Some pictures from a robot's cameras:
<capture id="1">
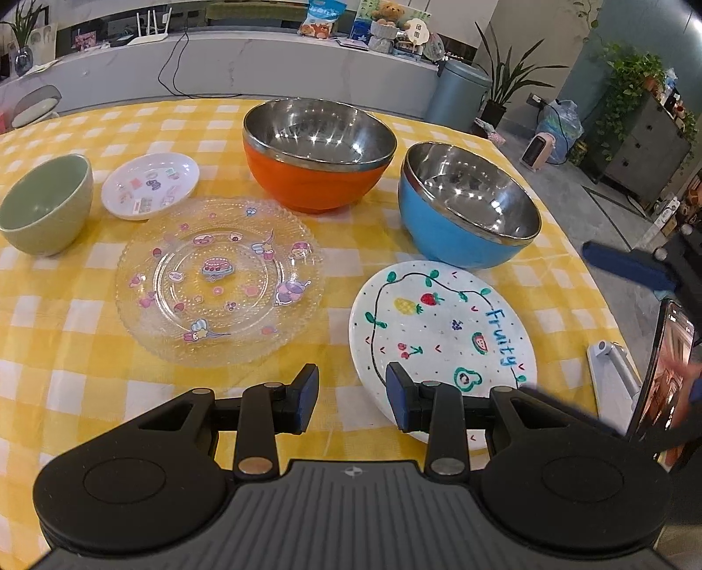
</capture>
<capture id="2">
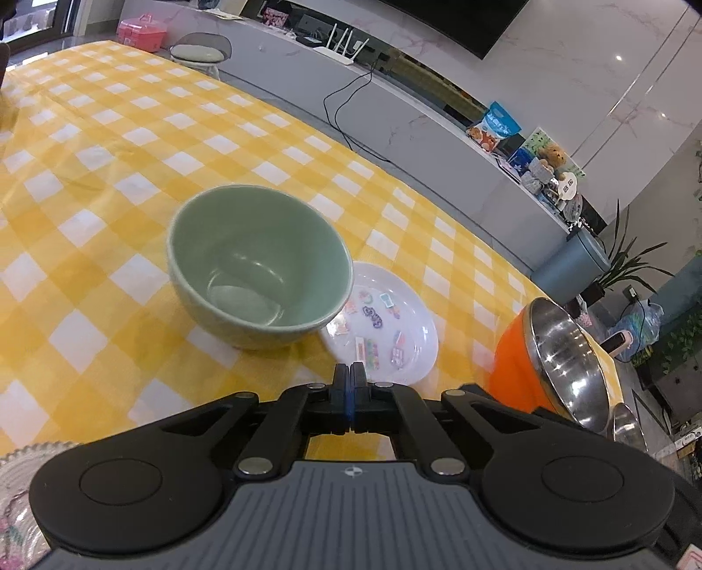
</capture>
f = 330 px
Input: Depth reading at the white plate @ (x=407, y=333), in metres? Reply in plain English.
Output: The depth is 0.204 m.
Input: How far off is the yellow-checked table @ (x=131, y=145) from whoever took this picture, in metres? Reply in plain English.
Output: 0.213 m from the camera.
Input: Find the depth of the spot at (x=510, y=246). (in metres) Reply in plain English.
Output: It's about 1.507 m away.
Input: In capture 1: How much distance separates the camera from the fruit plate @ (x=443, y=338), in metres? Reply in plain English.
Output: I'd estimate 0.217 m.
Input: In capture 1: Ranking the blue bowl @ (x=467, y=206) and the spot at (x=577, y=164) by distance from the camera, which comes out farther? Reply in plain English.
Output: The spot at (x=577, y=164), by depth.
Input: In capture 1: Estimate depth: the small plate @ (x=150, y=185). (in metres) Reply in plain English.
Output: Depth: 0.245 m.
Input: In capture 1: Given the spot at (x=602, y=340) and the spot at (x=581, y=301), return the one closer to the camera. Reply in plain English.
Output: It looks like the spot at (x=602, y=340) is nearer.
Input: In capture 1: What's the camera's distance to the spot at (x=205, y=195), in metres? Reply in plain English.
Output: The depth is 0.255 m.
